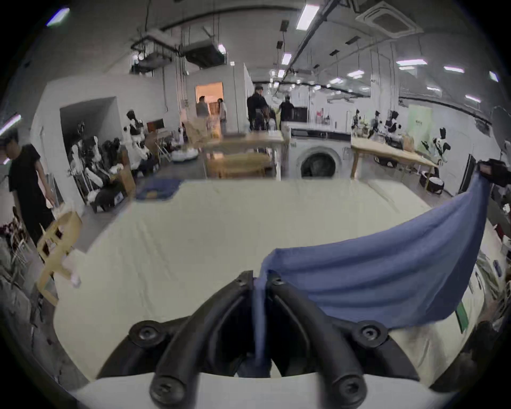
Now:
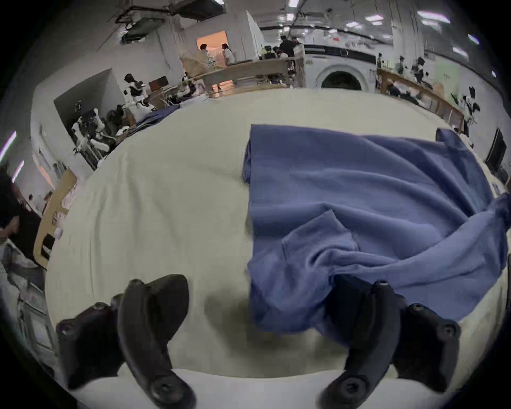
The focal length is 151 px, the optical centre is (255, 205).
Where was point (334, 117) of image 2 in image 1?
[303, 230]
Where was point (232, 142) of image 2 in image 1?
[241, 255]
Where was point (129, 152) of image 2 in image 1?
[150, 230]
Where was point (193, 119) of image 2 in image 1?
[204, 214]
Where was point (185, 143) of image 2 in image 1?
[207, 246]
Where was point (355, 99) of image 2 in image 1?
[324, 198]
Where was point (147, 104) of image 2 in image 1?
[142, 146]
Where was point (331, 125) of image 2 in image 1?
[299, 242]
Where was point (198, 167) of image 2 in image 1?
[225, 274]
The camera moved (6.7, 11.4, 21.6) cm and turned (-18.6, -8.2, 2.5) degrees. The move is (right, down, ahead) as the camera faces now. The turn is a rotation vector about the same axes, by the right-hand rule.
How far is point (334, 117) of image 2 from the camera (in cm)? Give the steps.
Same point in image 1: (303, 230)
Lens distortion: too large to triangulate
Depth by eye ≈ 27.3 cm
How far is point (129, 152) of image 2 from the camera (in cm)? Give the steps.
Same point in image 1: (150, 230)
Lens distortion: too large to triangulate
Depth by eye ≈ 36.9 cm
